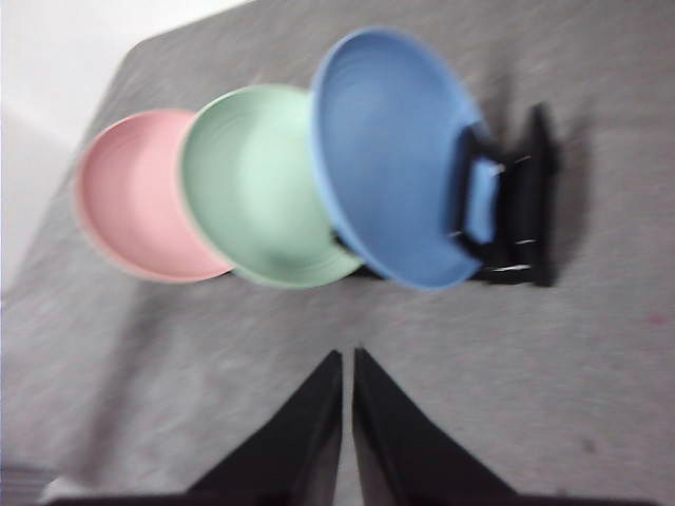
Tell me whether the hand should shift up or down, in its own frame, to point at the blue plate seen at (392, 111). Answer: Up.
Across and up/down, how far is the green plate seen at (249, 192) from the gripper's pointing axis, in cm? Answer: 9.2 cm left; 3.8 cm down.
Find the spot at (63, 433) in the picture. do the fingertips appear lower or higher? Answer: Higher.
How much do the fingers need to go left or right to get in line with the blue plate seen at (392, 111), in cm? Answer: 3.7 cm right.
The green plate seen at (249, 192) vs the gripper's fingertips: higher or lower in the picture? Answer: Higher.
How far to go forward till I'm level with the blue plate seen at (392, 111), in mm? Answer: 285 mm.
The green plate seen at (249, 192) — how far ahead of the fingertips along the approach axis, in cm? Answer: 33.6 cm.
